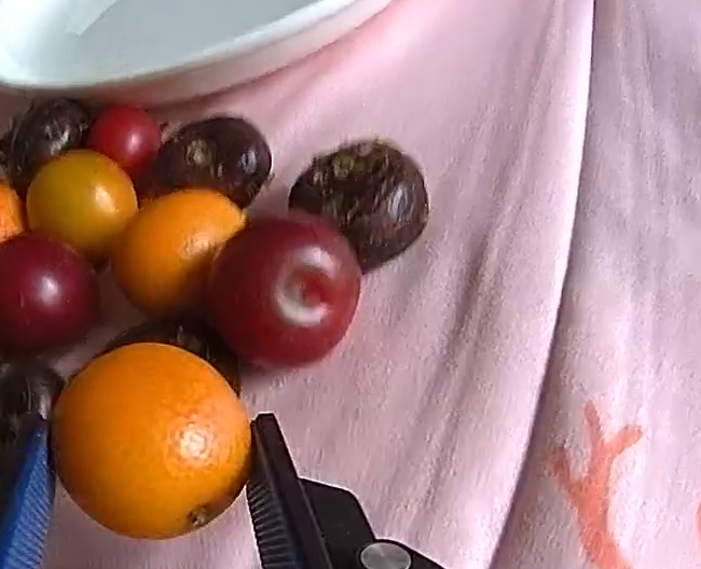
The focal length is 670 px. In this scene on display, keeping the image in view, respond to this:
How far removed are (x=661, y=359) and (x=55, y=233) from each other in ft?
0.582

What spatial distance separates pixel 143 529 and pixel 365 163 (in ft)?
0.379

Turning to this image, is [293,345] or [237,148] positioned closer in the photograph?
[293,345]

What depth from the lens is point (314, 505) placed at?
0.311 feet

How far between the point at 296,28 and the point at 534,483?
6.25 inches

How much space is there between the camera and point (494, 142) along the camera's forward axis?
20.6 cm

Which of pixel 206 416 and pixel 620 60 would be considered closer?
pixel 206 416

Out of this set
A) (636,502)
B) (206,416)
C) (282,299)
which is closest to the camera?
(206,416)

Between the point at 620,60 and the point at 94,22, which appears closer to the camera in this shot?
the point at 620,60

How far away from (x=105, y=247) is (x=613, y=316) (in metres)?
0.150

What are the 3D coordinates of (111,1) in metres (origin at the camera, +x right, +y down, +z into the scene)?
(-0.129, -0.164, 0.339)

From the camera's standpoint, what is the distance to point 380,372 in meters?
0.164

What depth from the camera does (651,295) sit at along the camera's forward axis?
6.22 inches

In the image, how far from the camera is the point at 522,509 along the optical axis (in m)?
0.134

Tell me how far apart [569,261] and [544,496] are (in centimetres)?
6.3

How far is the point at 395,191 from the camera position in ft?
0.583

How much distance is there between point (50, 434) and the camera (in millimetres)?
106

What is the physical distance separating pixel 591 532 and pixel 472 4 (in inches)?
8.25

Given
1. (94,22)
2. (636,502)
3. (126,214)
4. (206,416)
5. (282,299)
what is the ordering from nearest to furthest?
(206,416), (636,502), (282,299), (126,214), (94,22)

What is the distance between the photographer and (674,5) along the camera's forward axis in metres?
0.225

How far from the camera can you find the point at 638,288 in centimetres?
16.0

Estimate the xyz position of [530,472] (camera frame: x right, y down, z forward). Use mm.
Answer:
(41, 40, 139)

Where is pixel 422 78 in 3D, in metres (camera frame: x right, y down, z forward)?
(0.029, -0.074, 0.236)
